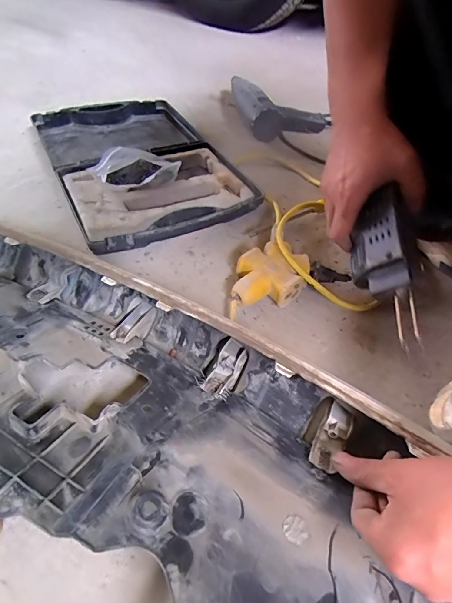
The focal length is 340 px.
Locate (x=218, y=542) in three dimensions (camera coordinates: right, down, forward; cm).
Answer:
(-0.5, 16.4, 23.5)

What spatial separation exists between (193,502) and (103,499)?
0.06 m

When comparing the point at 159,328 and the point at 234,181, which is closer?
the point at 159,328

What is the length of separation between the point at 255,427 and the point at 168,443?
0.08 m

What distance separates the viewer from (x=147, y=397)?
0.32m

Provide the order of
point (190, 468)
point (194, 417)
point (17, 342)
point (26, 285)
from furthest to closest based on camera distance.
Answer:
point (26, 285)
point (17, 342)
point (194, 417)
point (190, 468)

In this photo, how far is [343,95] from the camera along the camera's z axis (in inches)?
13.73

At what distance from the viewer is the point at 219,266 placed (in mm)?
497

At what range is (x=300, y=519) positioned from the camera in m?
0.26

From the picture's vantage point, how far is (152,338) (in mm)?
394

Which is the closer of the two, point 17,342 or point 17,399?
point 17,399

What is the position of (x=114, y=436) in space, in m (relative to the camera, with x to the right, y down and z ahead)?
(-0.098, 0.118, 0.303)

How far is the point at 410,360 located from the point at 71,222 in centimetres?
52.6

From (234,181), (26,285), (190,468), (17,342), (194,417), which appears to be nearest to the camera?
(190,468)

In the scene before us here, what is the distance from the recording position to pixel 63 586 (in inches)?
10.04

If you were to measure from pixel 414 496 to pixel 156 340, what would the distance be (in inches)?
10.90

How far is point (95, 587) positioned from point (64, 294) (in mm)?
296

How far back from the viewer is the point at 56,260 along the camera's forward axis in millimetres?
427

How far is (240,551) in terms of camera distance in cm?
23.4

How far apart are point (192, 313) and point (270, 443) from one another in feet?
0.48

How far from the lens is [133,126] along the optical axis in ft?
2.47

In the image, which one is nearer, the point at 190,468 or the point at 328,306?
the point at 190,468

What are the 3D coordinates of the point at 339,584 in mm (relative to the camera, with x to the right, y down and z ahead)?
(77, 191, 233)
